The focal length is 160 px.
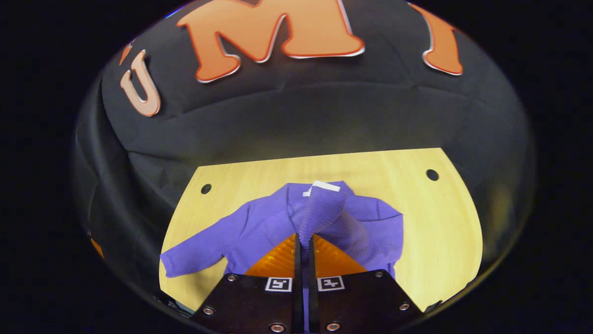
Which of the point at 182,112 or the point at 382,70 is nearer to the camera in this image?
the point at 382,70

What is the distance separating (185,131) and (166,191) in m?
0.425

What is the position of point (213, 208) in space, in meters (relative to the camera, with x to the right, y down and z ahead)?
(-0.278, 0.158, 0.457)

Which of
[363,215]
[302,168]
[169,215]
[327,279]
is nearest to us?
[327,279]

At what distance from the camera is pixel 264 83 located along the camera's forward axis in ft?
0.930

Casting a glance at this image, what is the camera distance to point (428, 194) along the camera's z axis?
13.74 inches

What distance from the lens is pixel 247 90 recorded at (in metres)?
0.301

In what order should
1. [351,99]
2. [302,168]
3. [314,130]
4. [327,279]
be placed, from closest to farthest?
[327,279]
[351,99]
[314,130]
[302,168]

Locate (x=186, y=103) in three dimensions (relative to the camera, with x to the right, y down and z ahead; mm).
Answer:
(-302, -197, 315)

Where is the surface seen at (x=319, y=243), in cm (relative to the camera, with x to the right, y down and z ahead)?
(2.0, 7.4, 11.9)

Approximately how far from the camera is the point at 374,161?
49.1 cm

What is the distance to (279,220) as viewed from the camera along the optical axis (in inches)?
14.78

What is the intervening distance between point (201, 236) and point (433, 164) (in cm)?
83.9

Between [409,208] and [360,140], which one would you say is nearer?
[409,208]

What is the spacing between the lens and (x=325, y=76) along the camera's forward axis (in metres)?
0.264

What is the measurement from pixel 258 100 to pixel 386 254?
0.481 metres

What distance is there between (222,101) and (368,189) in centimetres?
47.8

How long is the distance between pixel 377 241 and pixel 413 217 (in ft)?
0.473

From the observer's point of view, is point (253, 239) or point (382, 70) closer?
point (382, 70)

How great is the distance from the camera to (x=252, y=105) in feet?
1.121

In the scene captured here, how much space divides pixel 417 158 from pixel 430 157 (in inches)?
3.02

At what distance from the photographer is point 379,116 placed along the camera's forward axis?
35.5 cm

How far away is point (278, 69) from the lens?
9.97 inches
